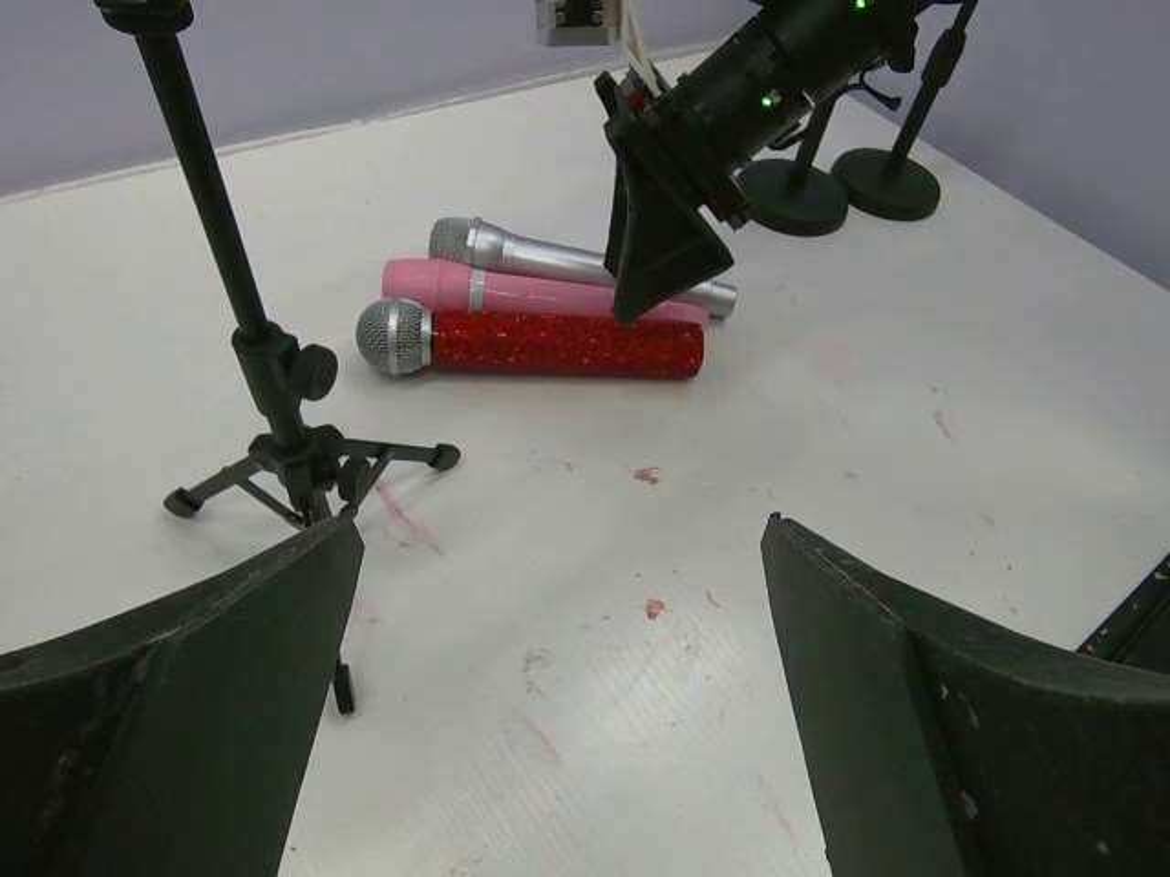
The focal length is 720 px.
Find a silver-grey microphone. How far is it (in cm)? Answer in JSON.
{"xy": [481, 245], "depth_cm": 52.4}
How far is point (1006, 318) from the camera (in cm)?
60.9
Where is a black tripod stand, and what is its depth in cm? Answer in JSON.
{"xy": [286, 373], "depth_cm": 27.6}
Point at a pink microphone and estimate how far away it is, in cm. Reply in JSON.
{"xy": [448, 287], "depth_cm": 49.5}
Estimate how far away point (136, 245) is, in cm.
54.0
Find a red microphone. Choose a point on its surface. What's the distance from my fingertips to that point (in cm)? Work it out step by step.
Where the fingertips would meet: at (559, 537), depth ≈ 14.9 cm
Red microphone: at (404, 338), depth ≈ 45.5 cm
Forward = object depth − fingertip depth = 45.5 − 14.9 = 30.6 cm
Right of the fingertips ≈ -11.1 cm
Down from the fingertips ≈ -8.8 cm
Straight-line distance = √(forward² + right² + down²) = √(30.6² + (-11.1)² + (-8.8)²) = 33.7 cm
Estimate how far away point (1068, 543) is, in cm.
46.7
